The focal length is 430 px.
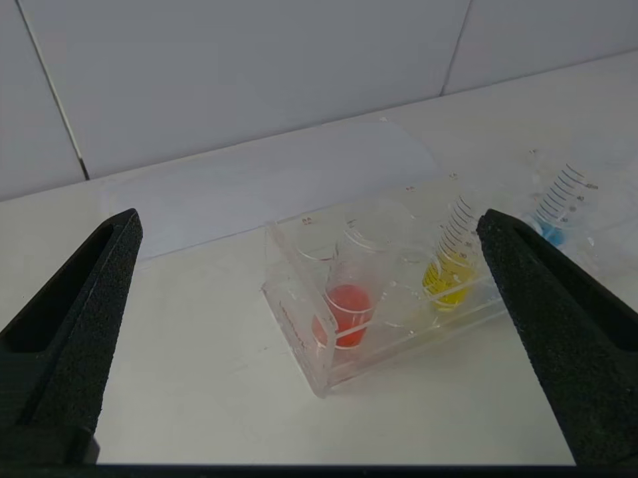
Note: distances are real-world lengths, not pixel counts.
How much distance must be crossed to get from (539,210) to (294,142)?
233 millimetres

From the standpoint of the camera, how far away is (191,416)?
0.805 ft

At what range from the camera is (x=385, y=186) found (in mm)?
396

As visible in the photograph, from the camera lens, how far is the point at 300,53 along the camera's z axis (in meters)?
0.391

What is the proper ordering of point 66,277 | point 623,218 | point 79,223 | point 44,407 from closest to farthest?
point 44,407
point 66,277
point 79,223
point 623,218

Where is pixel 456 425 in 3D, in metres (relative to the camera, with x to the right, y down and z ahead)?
(0.079, 0.109, 0.259)

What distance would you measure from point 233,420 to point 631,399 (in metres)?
0.216

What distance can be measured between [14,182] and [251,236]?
0.211m

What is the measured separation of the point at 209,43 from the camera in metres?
0.343

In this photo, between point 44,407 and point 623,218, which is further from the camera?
point 623,218

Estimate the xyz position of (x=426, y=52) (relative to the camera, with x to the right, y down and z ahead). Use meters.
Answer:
(0.113, -0.197, 0.462)

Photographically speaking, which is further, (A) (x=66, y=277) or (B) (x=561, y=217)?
(B) (x=561, y=217)

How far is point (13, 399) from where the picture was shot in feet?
0.196

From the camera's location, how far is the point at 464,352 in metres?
0.292

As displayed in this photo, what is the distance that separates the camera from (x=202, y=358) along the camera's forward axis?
0.886ft

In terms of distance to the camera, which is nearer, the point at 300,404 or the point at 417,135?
the point at 300,404

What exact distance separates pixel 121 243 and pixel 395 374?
21.7 cm

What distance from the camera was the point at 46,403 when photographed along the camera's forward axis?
6.4cm

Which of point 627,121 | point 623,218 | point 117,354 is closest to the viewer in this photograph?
point 117,354

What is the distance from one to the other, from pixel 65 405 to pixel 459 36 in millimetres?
505

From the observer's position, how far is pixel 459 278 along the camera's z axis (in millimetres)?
260

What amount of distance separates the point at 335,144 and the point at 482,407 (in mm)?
266

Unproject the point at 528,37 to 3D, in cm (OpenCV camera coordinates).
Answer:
(24.2, -23.4, 51.9)
